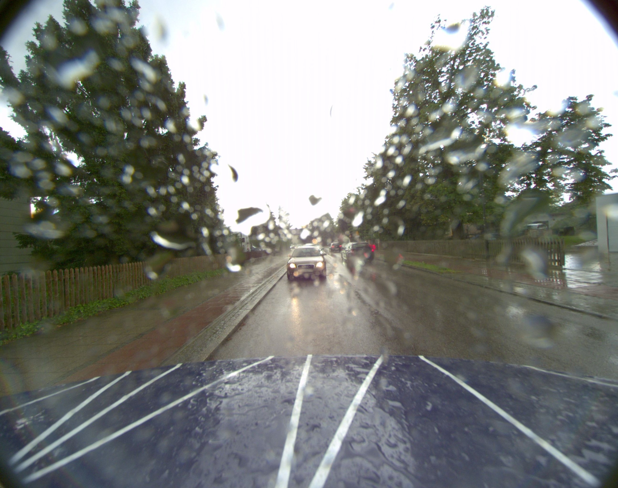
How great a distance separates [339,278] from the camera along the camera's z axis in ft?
32.7

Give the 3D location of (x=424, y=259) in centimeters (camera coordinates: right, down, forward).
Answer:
(762, 89, 1442)

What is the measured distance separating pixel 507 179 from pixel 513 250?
7.49m

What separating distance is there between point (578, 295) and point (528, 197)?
14.4 metres

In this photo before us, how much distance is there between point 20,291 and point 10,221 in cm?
662

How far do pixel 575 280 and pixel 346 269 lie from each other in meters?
8.69

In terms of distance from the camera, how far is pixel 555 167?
11871 mm

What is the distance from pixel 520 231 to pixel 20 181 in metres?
35.7

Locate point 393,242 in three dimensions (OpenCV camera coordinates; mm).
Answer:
(8528, -378, 22367)

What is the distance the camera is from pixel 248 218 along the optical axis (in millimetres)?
38593

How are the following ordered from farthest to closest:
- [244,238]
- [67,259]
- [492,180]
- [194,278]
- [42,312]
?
1. [244,238]
2. [492,180]
3. [67,259]
4. [194,278]
5. [42,312]

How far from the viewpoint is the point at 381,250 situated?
85.9 feet

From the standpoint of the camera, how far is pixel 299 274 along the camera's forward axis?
883 cm

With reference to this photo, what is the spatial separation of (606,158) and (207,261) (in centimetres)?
2339

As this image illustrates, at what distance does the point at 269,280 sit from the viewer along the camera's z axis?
379 inches

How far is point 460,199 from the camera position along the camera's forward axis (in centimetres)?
1414

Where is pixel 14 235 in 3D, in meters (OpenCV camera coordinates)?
(-10.26, -0.38, 7.54)

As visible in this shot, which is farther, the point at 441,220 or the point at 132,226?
the point at 441,220

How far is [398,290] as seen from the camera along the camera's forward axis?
7.15 meters

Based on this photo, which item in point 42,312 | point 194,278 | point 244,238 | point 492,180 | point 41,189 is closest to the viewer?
point 42,312

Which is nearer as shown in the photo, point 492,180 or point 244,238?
point 492,180

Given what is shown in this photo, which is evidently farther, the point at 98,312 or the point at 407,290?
the point at 407,290

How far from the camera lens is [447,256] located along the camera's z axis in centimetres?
1375
